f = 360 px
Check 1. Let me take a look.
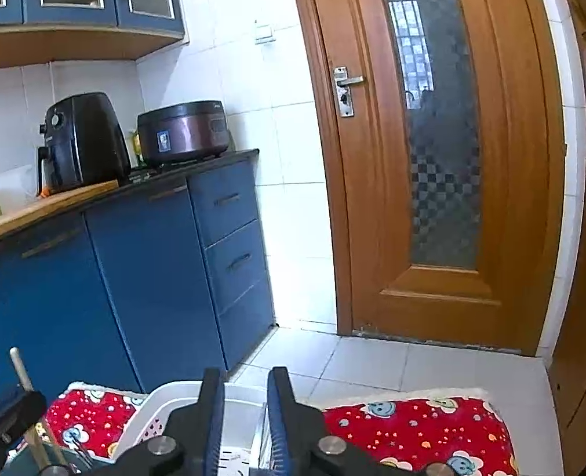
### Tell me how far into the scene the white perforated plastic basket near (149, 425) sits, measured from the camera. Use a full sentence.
The white perforated plastic basket near (149, 425) has a depth from the camera of 0.27 m.

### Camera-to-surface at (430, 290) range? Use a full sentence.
The camera's distance to the surface at (430, 290) comes out to 1.26 m.

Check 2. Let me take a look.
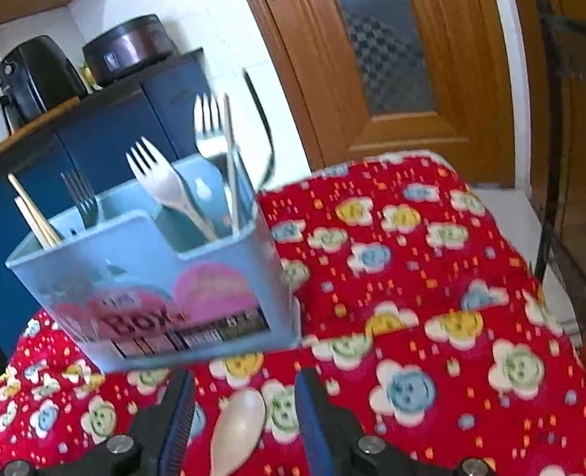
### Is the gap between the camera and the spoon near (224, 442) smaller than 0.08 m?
No

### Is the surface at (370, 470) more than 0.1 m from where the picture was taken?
No

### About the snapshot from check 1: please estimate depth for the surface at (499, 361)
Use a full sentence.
In camera coordinates, the surface at (499, 361) has a depth of 1.15 m.

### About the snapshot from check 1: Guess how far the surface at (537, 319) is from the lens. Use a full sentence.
The range from the camera to the surface at (537, 319) is 1.09 m.

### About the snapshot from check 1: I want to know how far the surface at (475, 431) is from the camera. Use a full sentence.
Seen from the camera, the surface at (475, 431) lies at a depth of 0.29 m.

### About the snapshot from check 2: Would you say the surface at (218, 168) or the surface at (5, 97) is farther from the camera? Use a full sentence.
Comparing the surface at (5, 97) and the surface at (218, 168), the more distant object is the surface at (5, 97).

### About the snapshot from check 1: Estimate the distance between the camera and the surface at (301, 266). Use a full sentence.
Along the camera's viewing axis, the surface at (301, 266) is 1.45 m out.

